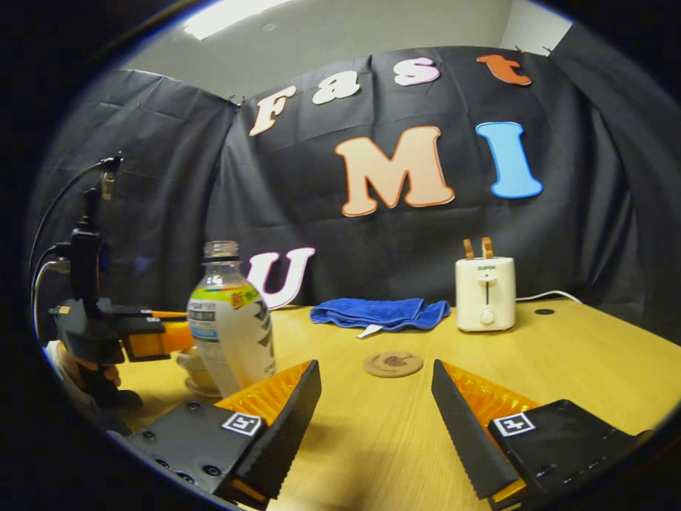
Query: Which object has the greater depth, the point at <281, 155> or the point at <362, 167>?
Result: Between the point at <281, 155> and the point at <362, 167>, the more distant from the lens is the point at <281, 155>.
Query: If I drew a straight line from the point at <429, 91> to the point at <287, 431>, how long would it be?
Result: The 3D distance between the point at <429, 91> and the point at <287, 431> comes to 105.0 cm.
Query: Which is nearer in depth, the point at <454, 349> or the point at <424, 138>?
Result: Of the point at <424, 138> and the point at <454, 349>, the one nearer the lens is the point at <454, 349>.
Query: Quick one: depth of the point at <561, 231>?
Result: The point at <561, 231> is at a depth of 46.7 cm.
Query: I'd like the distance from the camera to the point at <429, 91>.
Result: The point at <429, 91> lies at roughly 65.8 cm from the camera.
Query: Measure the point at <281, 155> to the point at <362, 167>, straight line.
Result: Measured in 3D, the distance from the point at <281, 155> to the point at <362, 167> is 40.6 cm.
